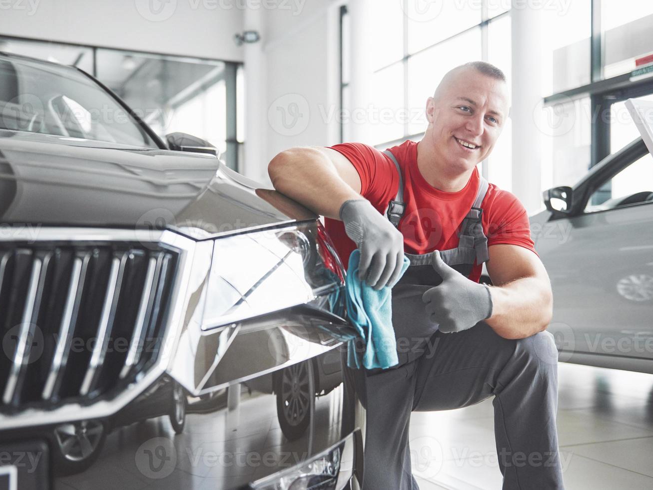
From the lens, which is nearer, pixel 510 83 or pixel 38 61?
pixel 38 61

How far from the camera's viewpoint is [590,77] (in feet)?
19.7

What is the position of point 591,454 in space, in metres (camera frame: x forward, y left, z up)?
(1.90, -0.84, -0.67)

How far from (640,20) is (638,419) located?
4638mm

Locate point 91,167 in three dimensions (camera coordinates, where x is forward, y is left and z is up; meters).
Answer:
(0.90, 0.36, 0.12)

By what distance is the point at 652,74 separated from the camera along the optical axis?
5.33 metres

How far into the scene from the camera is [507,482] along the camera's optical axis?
4.45ft

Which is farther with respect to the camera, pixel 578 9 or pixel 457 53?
pixel 457 53

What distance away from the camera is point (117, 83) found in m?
10.7

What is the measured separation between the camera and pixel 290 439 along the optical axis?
0.86 metres

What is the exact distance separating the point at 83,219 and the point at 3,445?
27 cm

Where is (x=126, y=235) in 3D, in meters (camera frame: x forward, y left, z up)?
(0.74, 0.25, 0.01)

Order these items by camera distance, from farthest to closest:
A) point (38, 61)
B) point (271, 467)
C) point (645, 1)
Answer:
point (645, 1) → point (38, 61) → point (271, 467)

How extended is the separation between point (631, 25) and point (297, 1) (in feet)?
18.6

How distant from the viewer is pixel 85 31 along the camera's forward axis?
972 cm

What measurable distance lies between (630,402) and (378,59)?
23.0 feet

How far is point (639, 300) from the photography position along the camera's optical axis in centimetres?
230

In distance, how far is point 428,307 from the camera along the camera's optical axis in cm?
134

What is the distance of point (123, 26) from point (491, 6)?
628cm

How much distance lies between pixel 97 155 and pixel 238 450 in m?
0.54

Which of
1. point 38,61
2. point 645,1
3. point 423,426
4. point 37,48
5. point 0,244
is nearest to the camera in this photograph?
point 0,244

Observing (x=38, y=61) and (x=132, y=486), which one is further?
(x=38, y=61)

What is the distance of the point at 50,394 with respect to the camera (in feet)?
2.24
